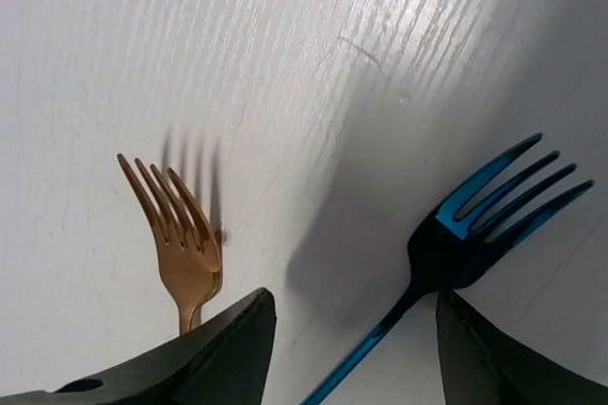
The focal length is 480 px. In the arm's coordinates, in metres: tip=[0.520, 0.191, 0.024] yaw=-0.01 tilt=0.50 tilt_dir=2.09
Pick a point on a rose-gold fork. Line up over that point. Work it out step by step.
Rose-gold fork: pixel (181, 248)
Going straight down, the gripper lands at: (361, 293)
Gap right in the image ≈ -0.063 m
Gap up in the image ≈ 0.009 m
Image right, in the arm's axes = (cos(yaw), sin(yaw)) = (cos(-0.01), sin(-0.01)) = (1.000, -0.010)
Image up, in the arm's axes = (-sin(yaw), cos(yaw)) = (0.010, 1.000)
Move = gap right · image right + gap up · image up = -0.063 · (1.000, -0.010) + 0.009 · (0.010, 1.000) = (-0.063, 0.010) m
Goal = tip + move = (0.520, 0.191) + (-0.063, 0.010) = (0.457, 0.201) m
Distance to move = √((-0.063)² + 0.010²) = 0.064 m
Lined up already (within 0.02 m)? 0.064 ≥ 0.02, so no
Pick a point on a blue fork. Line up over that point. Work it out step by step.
Blue fork: pixel (475, 235)
Going straight down, the gripper lands at: (361, 293)
Gap right in the image ≈ 0.033 m
Gap up in the image ≈ 0.025 m
Image right, in the arm's axes = (cos(yaw), sin(yaw)) = (cos(-0.01), sin(-0.01)) = (1.000, -0.010)
Image up, in the arm's axes = (-sin(yaw), cos(yaw)) = (0.010, 1.000)
Move = gap right · image right + gap up · image up = 0.033 · (1.000, -0.010) + 0.025 · (0.010, 1.000) = (0.033, 0.025) m
Goal = tip + move = (0.520, 0.191) + (0.033, 0.025) = (0.553, 0.216) m
Distance to move = √(0.033² + 0.025²) = 0.041 m
Lined up already (within 0.02 m)? 0.041 ≥ 0.02, so no
